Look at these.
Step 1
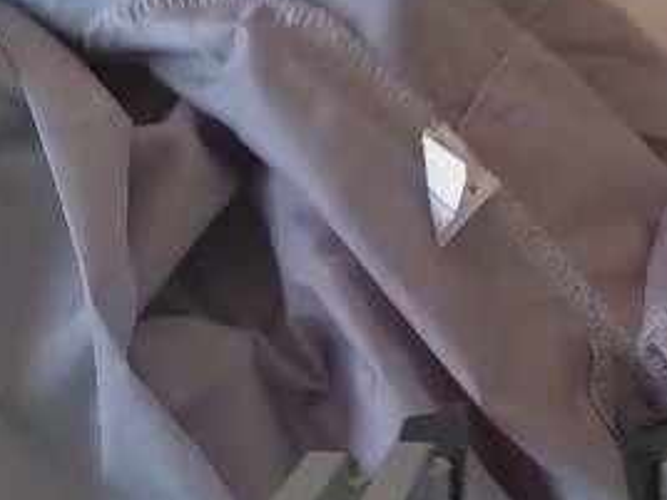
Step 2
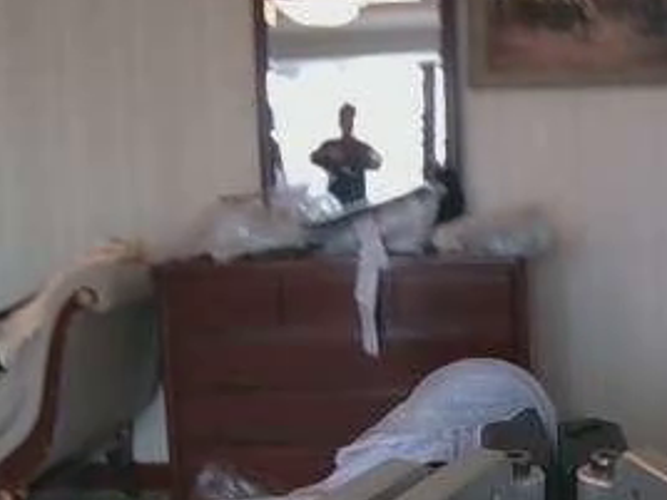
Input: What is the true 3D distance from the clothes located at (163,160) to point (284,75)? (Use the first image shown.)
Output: Between the clothes located at (163,160) and point (284,75), the distance is 0.041m.
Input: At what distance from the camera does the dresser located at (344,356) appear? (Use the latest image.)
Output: The dresser located at (344,356) appears at a camera distance of 3.076m.
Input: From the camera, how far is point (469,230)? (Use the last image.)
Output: Point (469,230) appears at a camera distance of 3.011m.
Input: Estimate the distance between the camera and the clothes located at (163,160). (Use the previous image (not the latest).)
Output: The clothes located at (163,160) have a depth from the camera of 0.279m.
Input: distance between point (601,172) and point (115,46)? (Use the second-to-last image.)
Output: Between point (601,172) and point (115,46), the distance is 0.163m.
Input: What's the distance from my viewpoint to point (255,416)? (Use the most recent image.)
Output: The camera's distance to point (255,416) comes out to 3.168m.
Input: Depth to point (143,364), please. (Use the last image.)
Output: The depth of point (143,364) is 3.519m.
